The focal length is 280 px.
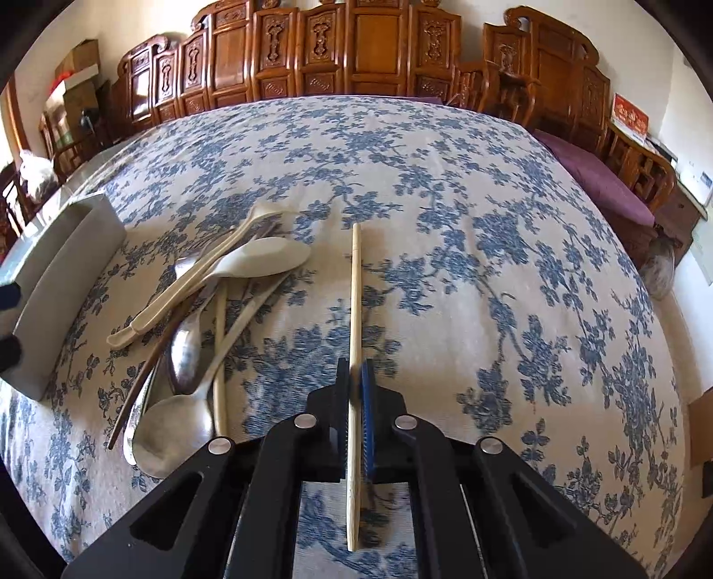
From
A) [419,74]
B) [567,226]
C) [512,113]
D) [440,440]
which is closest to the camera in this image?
[440,440]

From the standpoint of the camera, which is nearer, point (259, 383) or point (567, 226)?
point (259, 383)

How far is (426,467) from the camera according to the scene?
0.196ft

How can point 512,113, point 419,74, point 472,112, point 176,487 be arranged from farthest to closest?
point 419,74 → point 512,113 → point 472,112 → point 176,487

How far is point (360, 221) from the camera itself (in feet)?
0.66

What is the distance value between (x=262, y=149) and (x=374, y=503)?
36.8 cm

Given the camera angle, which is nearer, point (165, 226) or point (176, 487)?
point (176, 487)

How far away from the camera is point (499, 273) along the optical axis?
0.17m

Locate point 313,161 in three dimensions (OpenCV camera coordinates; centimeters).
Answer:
(-4.5, -15.0, 26.6)

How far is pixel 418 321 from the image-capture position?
149 millimetres

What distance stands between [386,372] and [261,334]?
0.07 m

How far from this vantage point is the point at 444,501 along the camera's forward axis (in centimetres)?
4.8

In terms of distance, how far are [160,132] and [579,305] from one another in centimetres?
83.4

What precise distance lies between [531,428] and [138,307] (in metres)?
0.26

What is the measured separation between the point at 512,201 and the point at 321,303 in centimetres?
21.5

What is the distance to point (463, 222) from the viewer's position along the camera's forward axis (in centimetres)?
20.1

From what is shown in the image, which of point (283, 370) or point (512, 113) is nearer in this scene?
point (283, 370)

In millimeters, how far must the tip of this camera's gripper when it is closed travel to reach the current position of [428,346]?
41

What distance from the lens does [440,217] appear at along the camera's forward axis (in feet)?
0.68

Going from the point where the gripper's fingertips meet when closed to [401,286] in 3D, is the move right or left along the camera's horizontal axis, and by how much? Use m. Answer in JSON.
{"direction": "right", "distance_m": 0.027}

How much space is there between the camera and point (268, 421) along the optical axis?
0.12 meters

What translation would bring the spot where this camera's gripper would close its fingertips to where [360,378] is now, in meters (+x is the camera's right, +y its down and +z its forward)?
(0.001, -0.001, -0.008)

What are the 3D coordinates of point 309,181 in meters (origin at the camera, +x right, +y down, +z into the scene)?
(-0.042, -0.111, 0.238)

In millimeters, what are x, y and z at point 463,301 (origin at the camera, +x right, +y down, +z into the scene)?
(65, 1, 156)

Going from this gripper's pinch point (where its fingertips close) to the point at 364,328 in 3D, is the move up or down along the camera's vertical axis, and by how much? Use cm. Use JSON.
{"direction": "up", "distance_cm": 2.2}

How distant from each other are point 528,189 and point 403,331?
0.796 ft

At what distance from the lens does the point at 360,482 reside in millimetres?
99
